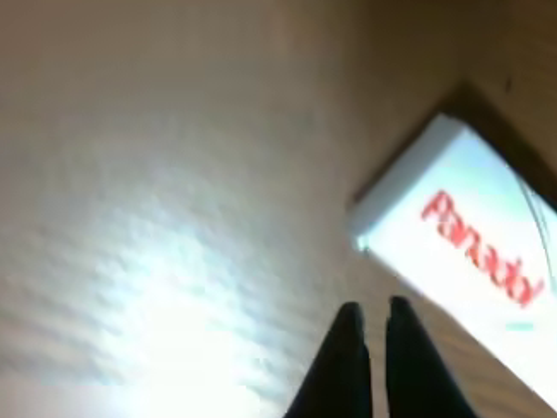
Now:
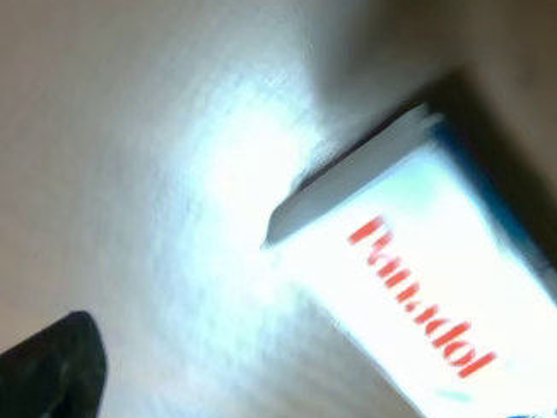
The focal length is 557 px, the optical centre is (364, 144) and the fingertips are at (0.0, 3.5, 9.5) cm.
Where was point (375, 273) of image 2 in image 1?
[445, 237]
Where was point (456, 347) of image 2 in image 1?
[514, 284]
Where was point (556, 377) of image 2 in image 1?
out of view
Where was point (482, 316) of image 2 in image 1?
[530, 254]
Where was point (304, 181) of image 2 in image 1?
[363, 186]
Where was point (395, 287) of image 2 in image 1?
[462, 245]
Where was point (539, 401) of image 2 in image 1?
out of view
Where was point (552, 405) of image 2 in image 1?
out of view
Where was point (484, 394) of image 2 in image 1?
[542, 319]
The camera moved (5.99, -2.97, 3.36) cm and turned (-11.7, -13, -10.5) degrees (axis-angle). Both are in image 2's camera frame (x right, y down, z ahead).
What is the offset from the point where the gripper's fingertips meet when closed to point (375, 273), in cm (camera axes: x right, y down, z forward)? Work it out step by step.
In image 1: (445, 237)
Lens distortion: small
With the camera's turn undone = (445, 237) rotated by (11.7, 13, 10.5) degrees = (569, 150)
Parallax in x = 569 - 375 = 194 px
Pixels from centre = 569 - 364 = 205 px
Depth = (focal length * move right - pixels from centre * move ahead) / parallax = (557 * 5.99 - 205 * 3.36) / 194 = (3336.43 - 688.8) / 194 = 2647.63 / 194 = 13.6 cm
Right of the camera = (x - centre x) * depth / focal length = (375 - 364) * 13.6 / 557 = 0.3 cm
Down from the camera = (y - centre y) * depth / focal length = (273 - 144) * 13.6 / 557 = 3.1 cm
Offset = (right, down, depth) - fingertips = (0.3, 3.1, 13.6) - (0.0, 3.5, 9.5) = (0.3, -0.4, 4.1) cm
Between the fingers? no
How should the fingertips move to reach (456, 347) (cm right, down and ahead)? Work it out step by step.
In image 1: (514, 284)
Lens distortion: small
With the camera's turn undone = (514, 284) rotated by (11.7, 13, 10.5) degrees = (632, 212)
Parallax in x = 632 - 456 = 176 px
Pixels from centre = 632 - 364 = 268 px
Depth = (focal length * move right - pixels from centre * move ahead) / parallax = (557 * 5.99 - 268 * 3.36) / 176 = (3336.43 - 900.48) / 176 = 2435.95 / 176 = 13.8 cm
Right of the camera = (x - centre x) * depth / focal length = (456 - 364) * 13.8 / 557 = 2.3 cm
Down from the camera = (y - centre y) * depth / focal length = (347 - 144) * 13.8 / 557 = 5.0 cm
Offset = (right, down, depth) - fingertips = (2.3, 5.0, 13.8) - (0.0, 3.5, 9.5) = (2.3, 1.5, 4.3) cm
Between the fingers? no
